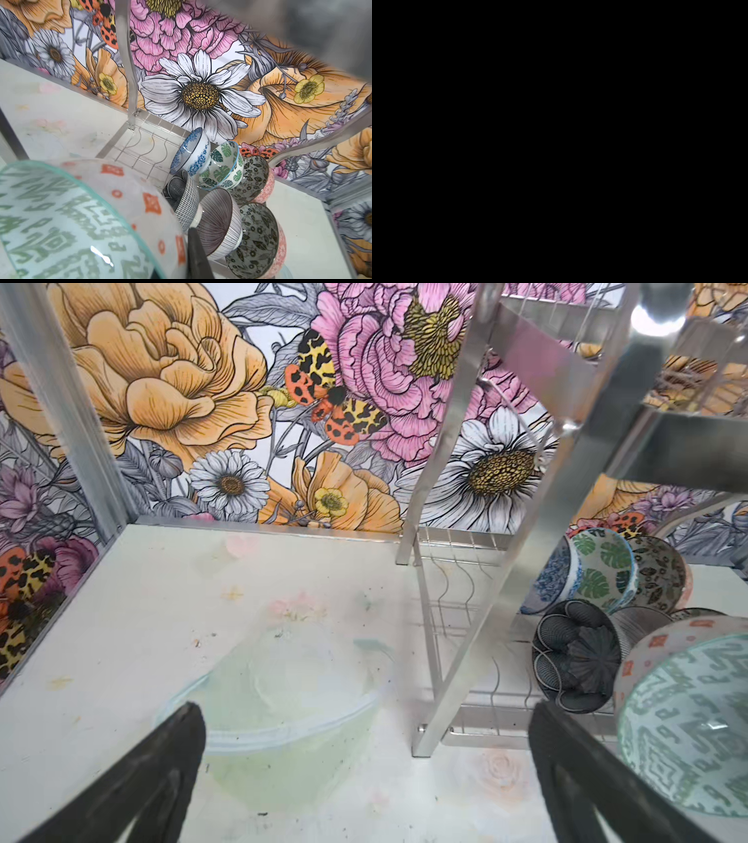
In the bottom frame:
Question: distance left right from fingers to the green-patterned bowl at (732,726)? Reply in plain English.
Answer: For the fingers to line up with the green-patterned bowl at (732,726), the hand should shift 0.236 m right.

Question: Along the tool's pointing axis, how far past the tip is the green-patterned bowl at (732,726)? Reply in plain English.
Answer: The forward offset of the green-patterned bowl at (732,726) from the gripper's fingertips along the approach axis is 0.077 m.

